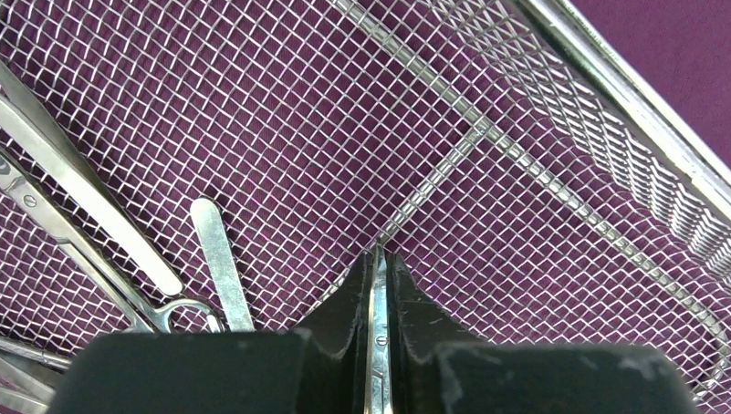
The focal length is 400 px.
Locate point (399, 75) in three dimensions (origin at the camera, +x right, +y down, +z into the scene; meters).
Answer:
(0.011, -0.043, 0.130)

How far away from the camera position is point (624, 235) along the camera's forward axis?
0.142 meters

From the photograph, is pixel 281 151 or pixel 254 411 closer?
pixel 254 411

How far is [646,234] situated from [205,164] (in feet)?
0.545

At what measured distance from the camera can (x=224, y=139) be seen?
14.3cm

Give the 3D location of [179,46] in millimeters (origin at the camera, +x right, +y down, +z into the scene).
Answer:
(-63, -55, 136)

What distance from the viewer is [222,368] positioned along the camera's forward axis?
0.038m

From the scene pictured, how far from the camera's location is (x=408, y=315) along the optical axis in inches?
3.54

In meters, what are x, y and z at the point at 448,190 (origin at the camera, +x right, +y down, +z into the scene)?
(0.030, -0.006, 0.143)

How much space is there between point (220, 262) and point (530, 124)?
0.125 m

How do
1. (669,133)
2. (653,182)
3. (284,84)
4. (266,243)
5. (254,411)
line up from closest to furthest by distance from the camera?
(254,411) → (669,133) → (653,182) → (284,84) → (266,243)

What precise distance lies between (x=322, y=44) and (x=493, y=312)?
119mm

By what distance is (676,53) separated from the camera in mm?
123

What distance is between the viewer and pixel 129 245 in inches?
6.09

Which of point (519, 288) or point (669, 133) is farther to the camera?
point (519, 288)

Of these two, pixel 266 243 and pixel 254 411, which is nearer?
pixel 254 411

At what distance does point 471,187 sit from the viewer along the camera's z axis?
14.2 cm

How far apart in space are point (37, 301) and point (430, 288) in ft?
0.566

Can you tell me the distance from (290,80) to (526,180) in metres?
0.089

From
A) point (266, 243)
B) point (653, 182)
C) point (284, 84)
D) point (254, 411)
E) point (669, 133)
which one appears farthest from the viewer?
point (266, 243)

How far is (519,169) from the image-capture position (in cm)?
13.8

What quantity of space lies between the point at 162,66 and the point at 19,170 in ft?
0.227

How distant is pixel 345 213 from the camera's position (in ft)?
0.488
